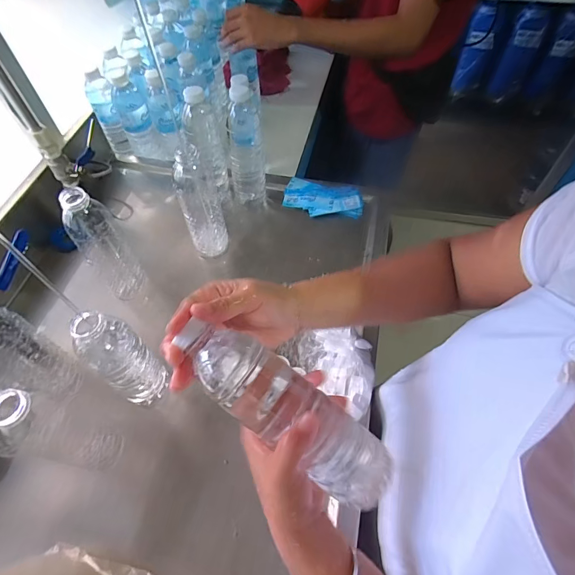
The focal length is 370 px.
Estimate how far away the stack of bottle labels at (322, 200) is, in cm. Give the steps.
Edge pixels: (283, 194), (363, 207)
Actual size ≈ 15.5 cm
Apparent size = √((363 − 283)² + (207 − 194)²) = 81 px
Depth = focal length × actual size / apparent size = 370 × 15.5 / 81 = 70.8 cm
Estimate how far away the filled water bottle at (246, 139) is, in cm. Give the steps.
Edge pixels: (242, 74), (248, 203)
Actual size ≈ 22.6 cm
Apparent size = √((248 − 242)² + (203 − 74)²) = 129 px
Depth = focal length × actual size / apparent size = 370 × 22.6 / 129 = 64.8 cm
